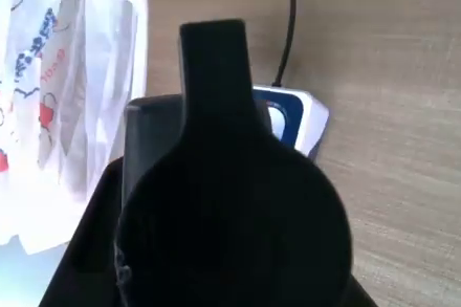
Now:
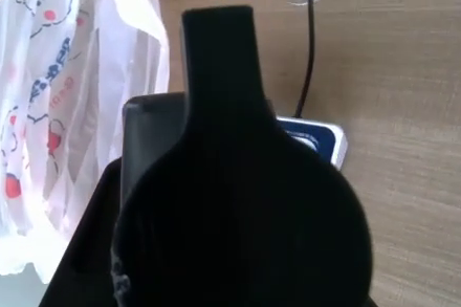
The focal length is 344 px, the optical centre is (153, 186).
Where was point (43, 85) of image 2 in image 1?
[28, 58]
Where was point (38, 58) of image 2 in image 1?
[21, 30]
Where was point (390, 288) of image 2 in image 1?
[369, 266]
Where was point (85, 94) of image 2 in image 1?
[74, 67]
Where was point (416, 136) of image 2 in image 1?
[405, 103]
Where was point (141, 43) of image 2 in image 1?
[126, 12]
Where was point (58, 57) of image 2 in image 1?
[41, 29]
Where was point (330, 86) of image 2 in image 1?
[316, 49]
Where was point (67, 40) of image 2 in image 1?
[49, 11]
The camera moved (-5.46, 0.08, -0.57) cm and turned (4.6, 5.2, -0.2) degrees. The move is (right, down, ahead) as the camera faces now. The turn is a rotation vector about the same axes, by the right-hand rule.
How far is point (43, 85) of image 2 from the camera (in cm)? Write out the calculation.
Same point in image 1: (28, 58)
Lens distortion: small
Without the rotation = (28, 58) rotated by (-4.6, -5.2, 0.2) degrees = (-4, 84)
Shift in x = -4 - 43 = -47 px
Pixels from centre = -4 - 153 = -157 px
Depth = (focal length × move right - pixels from centre × move ahead) / shift = (344 × (-5.46) - (-157) × (-0.57)) / (-47) = (-1878.24 - 89.49) / (-47) = -1967.73 / (-47) = 41.9 cm
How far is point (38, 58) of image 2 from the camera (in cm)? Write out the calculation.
Same point in image 1: (21, 30)
Lens distortion: small
Without the rotation = (21, 30) rotated by (-4.6, -5.2, 0.2) degrees = (-11, 56)
Shift in x = -11 - 38 = -49 px
Pixels from centre = -11 - 153 = -164 px
Depth = (focal length × move right - pixels from centre × move ahead) / shift = (344 × (-5.46) - (-164) × (-0.57)) / (-49) = (-1878.24 - 93.48) / (-49) = -1971.72 / (-49) = 40.2 cm
